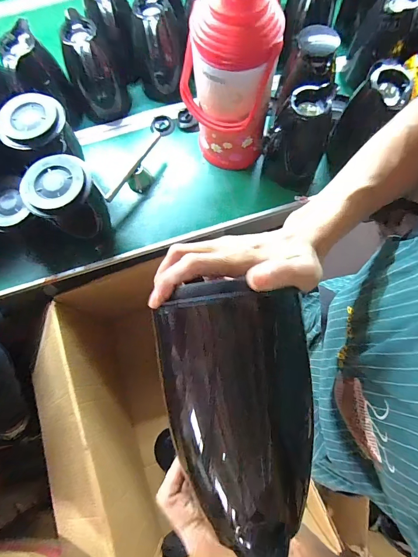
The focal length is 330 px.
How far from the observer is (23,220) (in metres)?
0.660

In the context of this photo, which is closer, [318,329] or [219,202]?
[318,329]

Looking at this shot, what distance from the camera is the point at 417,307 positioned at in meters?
0.251

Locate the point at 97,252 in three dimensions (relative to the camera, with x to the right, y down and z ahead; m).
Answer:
(-0.253, -0.059, 0.738)

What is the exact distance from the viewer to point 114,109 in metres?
0.864

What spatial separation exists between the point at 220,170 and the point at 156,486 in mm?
906

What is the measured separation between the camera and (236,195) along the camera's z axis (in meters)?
0.784

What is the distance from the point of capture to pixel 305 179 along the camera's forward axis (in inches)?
30.84

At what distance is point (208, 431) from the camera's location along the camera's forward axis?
270 millimetres

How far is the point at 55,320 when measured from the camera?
0.766 meters

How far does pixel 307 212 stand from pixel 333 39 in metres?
0.545

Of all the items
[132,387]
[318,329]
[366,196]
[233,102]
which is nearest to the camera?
[366,196]

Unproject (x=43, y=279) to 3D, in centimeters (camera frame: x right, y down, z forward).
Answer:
(-37.2, 0.2, 73.3)

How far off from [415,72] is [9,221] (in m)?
0.926

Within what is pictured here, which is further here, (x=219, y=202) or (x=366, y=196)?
(x=219, y=202)

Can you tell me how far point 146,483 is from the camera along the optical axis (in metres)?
0.945

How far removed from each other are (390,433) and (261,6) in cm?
58.8

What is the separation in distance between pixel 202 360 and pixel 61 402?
0.619 m

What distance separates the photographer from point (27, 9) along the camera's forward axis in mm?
972

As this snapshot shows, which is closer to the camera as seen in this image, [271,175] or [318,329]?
[318,329]

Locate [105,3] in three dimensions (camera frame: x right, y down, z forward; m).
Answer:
(-0.230, -0.610, 0.725)

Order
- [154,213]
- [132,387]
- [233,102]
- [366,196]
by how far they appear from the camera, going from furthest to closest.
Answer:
1. [132,387]
2. [154,213]
3. [233,102]
4. [366,196]

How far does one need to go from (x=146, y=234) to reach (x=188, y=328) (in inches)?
19.96
